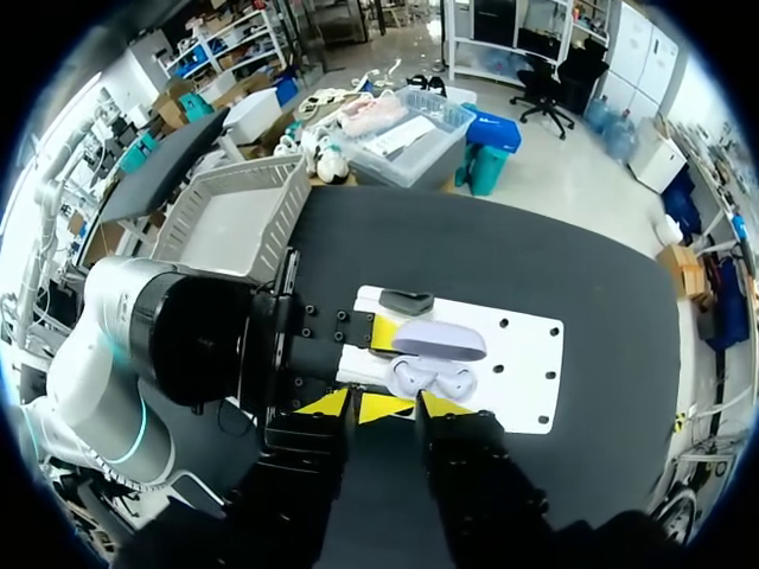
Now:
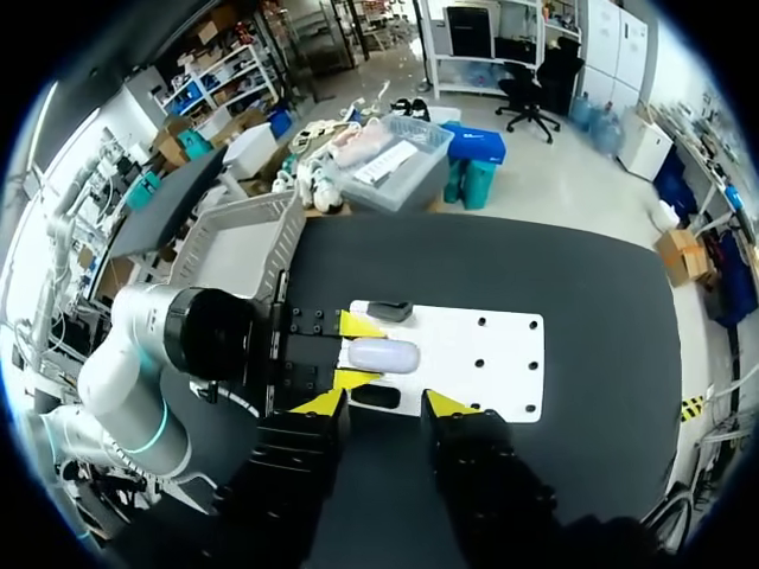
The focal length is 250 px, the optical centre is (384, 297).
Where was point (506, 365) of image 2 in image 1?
[525, 373]
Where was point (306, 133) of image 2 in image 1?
[314, 99]
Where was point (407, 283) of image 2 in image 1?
[424, 270]
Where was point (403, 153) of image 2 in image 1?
[419, 128]
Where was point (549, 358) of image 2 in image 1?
[565, 368]
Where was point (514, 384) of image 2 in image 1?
[530, 393]
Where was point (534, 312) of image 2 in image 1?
[555, 317]
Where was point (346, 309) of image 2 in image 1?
[355, 296]
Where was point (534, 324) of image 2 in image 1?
[555, 330]
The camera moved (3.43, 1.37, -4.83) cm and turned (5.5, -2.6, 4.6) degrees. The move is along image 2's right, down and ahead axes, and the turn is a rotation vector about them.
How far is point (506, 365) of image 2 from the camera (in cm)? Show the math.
Match in image 1: (525, 373)
Lens distortion: too large to triangulate
Depth: about 30.8 cm
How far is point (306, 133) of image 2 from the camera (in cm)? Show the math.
Match in image 1: (314, 99)
Lens distortion: too large to triangulate
Depth: about 102.0 cm
